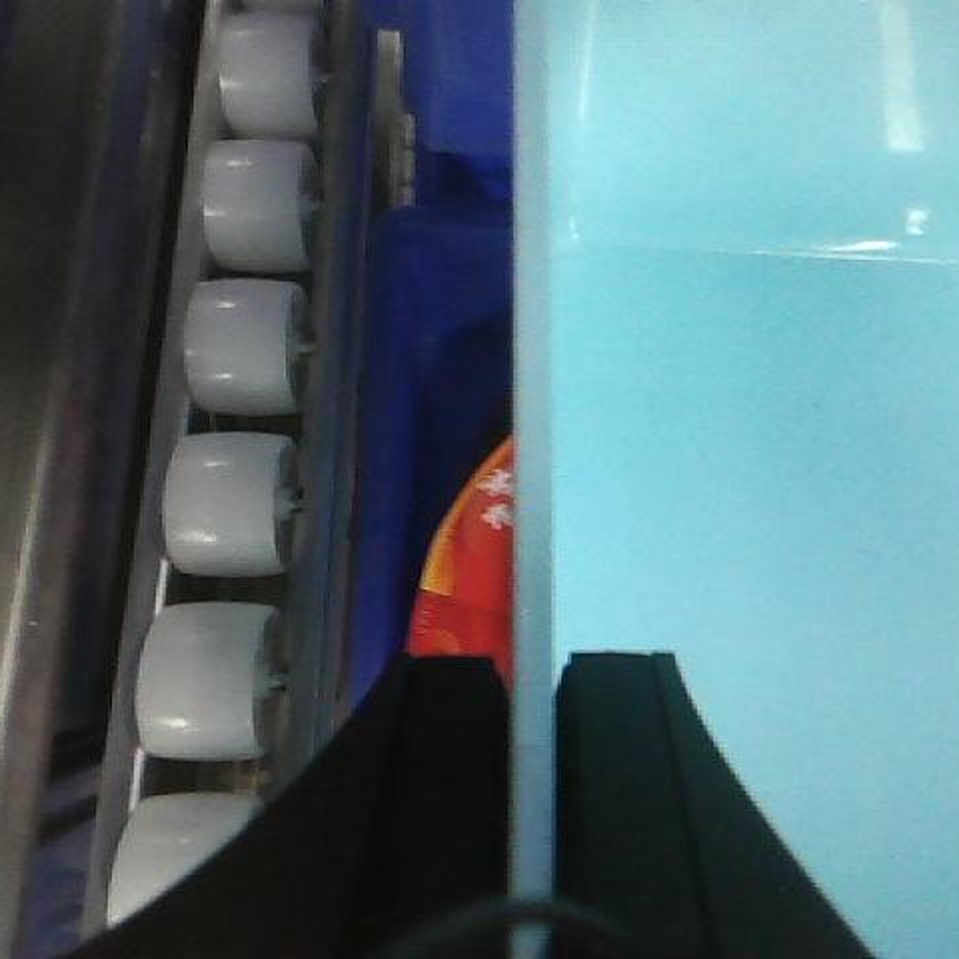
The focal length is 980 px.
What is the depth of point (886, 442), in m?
0.218
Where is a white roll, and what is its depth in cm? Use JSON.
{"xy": [226, 490], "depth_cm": 24.3}
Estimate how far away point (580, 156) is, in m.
0.226
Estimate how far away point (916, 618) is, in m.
0.209
